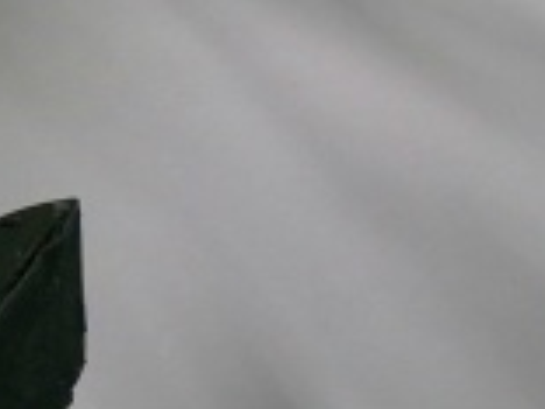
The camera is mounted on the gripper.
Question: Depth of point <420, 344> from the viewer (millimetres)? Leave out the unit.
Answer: 179

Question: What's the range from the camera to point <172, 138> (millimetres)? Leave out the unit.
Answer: 226

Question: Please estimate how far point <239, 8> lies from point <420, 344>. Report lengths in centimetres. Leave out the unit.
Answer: 13.5

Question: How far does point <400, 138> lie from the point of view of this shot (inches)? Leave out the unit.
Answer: 8.5

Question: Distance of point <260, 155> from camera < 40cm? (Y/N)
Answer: Y.

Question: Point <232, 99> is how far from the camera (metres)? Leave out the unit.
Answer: 0.233

